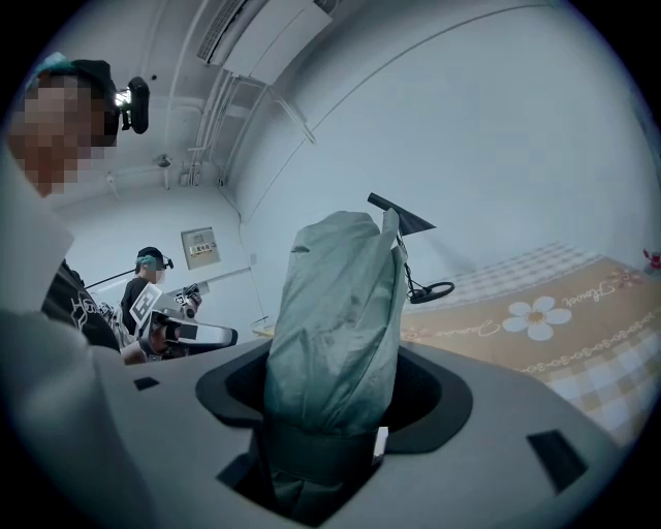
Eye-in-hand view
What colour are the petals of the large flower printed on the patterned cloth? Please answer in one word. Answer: White
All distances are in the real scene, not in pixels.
Between the spot at (220, 175) and the spot at (243, 237), what's the distance? A rough figure will do. Answer: 118 cm
Tell me the distance from the viewpoint to the spot at (376, 217). A rough figure will do. Answer: 98 cm
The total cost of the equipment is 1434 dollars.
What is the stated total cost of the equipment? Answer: 1434 dollars
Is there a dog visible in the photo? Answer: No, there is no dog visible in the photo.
Please compare the spot at (243, 237) and the umbrella @ (337, 311) and say which is nearer to the camera. Answer: the umbrella @ (337, 311)
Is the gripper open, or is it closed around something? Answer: The gripper is closed around a fabric-covered object.
Find the depth of the spot at (206, 254). A rough figure will do. Answer: 189 cm
